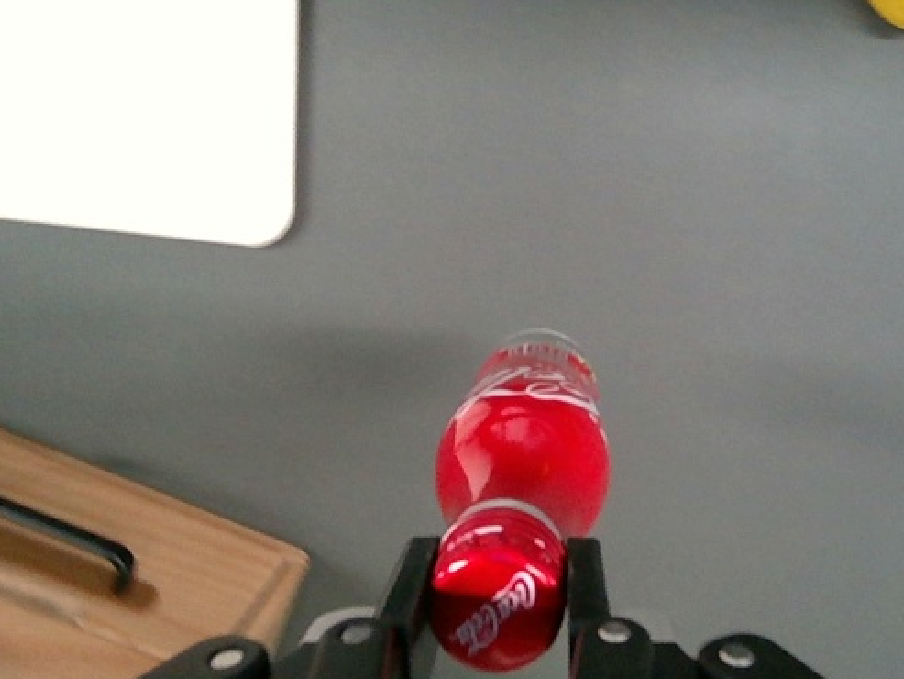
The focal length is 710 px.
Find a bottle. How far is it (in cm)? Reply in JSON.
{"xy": [523, 467], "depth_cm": 17.7}
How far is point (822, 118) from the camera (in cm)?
53.3
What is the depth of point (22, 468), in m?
0.57
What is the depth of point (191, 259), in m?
0.56
